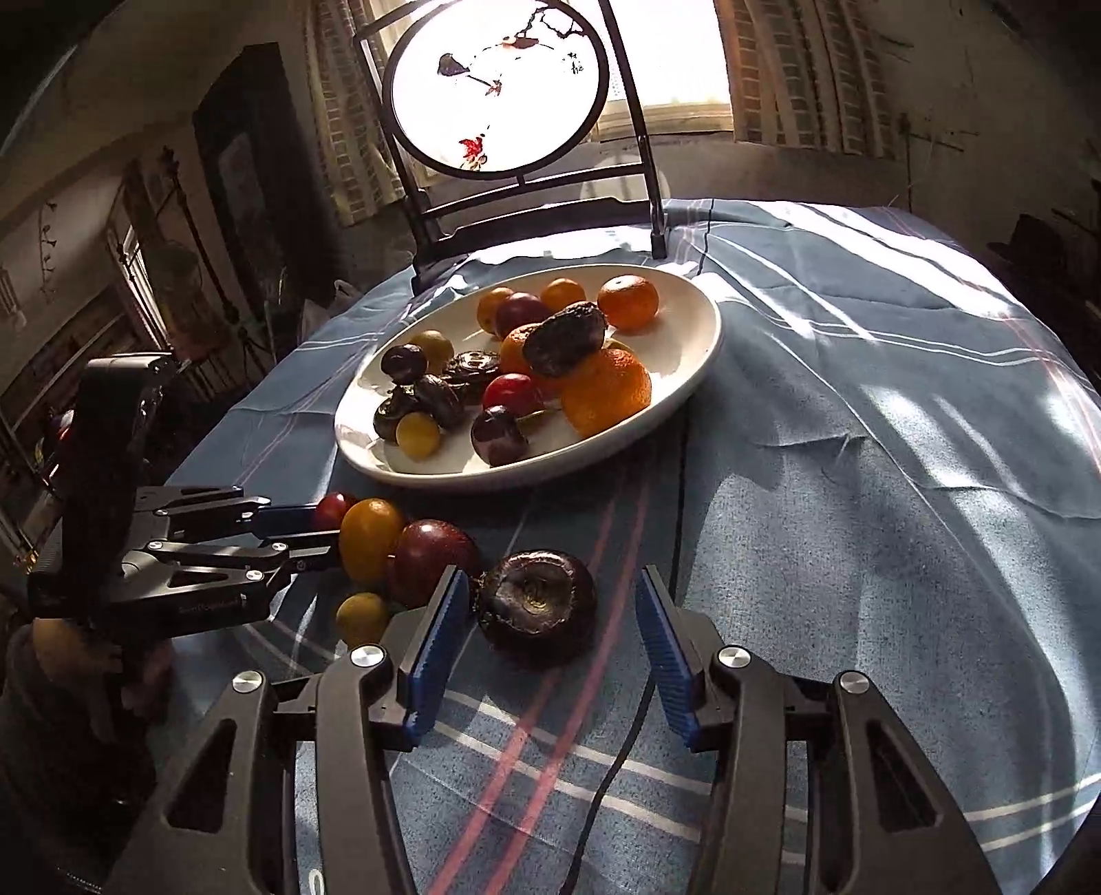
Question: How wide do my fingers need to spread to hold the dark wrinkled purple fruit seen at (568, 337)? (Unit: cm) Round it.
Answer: Roughly 3cm.

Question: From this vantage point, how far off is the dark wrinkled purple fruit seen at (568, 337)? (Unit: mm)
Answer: About 195mm.

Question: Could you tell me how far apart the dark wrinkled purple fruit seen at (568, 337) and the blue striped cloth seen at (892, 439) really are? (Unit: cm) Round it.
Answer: approx 18cm

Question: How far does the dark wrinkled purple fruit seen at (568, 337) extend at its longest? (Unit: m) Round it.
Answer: I'd guess 0.04m.

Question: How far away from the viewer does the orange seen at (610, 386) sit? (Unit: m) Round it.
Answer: Estimated at 0.19m.

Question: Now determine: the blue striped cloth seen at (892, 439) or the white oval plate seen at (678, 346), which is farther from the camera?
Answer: Looks like the white oval plate.

